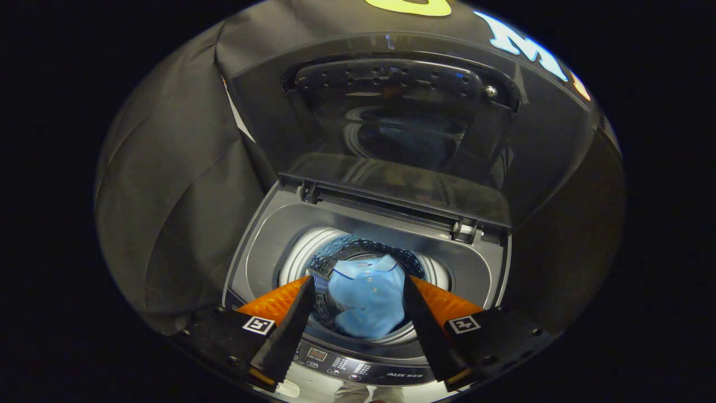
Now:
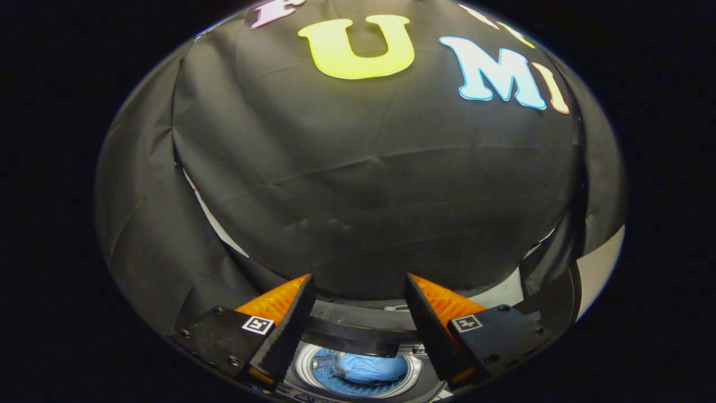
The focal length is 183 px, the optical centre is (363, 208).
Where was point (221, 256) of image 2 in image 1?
[232, 139]
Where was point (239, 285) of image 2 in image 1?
[245, 178]
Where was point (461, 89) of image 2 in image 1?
[491, 40]
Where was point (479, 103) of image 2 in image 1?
[508, 53]
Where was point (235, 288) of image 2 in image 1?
[240, 181]
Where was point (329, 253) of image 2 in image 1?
hidden
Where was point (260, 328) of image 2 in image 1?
on the gripper
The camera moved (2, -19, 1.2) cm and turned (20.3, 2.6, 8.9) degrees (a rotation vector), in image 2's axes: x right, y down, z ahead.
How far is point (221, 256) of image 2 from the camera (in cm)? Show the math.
Match in image 1: (232, 139)
Lens distortion: too large to triangulate
Depth by eye: about 46.2 cm
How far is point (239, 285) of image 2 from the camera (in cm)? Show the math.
Match in image 1: (245, 178)
Lens distortion: too large to triangulate
Depth by eye: about 50.6 cm
